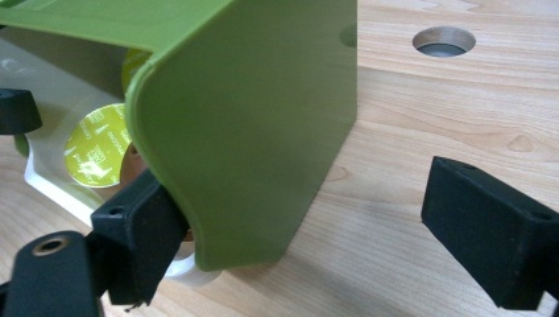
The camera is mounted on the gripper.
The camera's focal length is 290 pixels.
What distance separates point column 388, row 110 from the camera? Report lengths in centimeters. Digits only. 21.3
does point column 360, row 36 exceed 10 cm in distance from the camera Yes
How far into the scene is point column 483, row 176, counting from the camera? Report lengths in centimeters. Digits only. 7.6
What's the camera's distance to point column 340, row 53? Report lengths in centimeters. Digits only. 15.1
